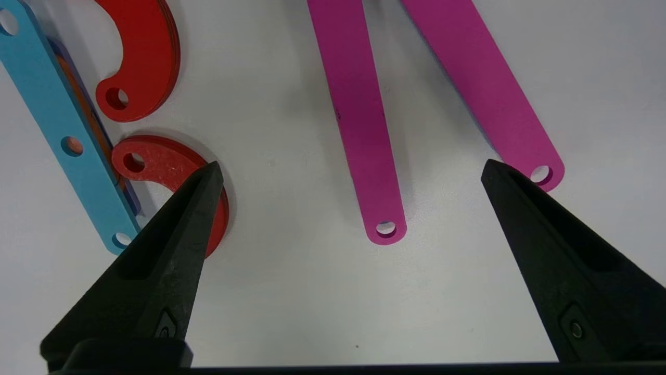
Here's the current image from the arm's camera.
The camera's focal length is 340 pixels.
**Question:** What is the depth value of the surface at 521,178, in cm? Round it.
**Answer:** approx. 10 centimetres

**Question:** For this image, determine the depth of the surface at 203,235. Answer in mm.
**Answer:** approx. 104 millimetres

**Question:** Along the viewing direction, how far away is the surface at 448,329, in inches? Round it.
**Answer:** approx. 8 inches

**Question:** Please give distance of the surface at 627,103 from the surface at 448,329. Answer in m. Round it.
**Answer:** approx. 0.15 metres

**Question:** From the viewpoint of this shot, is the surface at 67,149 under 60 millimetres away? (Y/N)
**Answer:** N

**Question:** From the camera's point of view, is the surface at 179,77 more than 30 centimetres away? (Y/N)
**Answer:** N

